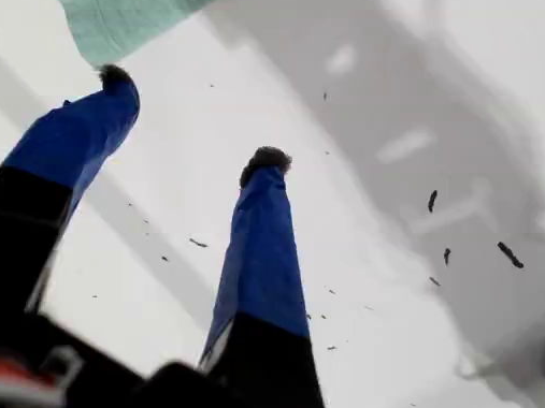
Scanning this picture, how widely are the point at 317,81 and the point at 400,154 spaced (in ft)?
0.158

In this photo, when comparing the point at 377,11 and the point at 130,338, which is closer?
the point at 377,11

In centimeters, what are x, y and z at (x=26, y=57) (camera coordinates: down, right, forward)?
(-7.5, -12.6, 26.5)

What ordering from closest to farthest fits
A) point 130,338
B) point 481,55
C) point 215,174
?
1. point 481,55
2. point 215,174
3. point 130,338

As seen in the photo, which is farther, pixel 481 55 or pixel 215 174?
pixel 215 174

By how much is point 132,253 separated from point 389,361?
0.166 metres

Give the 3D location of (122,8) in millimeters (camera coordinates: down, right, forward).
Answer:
(-88, -67, 232)

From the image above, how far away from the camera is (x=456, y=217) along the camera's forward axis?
24.3 centimetres

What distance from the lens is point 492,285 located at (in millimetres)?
258

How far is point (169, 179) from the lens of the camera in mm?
282

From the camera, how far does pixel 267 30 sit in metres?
0.218

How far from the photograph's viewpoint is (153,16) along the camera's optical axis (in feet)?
0.754

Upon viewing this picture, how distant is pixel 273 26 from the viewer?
0.709ft

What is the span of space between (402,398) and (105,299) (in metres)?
0.203

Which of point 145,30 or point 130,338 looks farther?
point 130,338

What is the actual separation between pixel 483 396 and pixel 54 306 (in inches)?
11.56

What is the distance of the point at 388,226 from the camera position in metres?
0.257

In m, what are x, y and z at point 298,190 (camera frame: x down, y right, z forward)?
(-0.007, 0.013, 0.261)

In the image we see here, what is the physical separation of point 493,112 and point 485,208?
46mm

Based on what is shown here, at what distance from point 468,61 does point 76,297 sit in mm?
297

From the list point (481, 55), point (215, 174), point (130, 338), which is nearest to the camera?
point (481, 55)

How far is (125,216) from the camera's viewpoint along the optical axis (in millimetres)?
309

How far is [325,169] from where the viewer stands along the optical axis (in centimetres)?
24.9
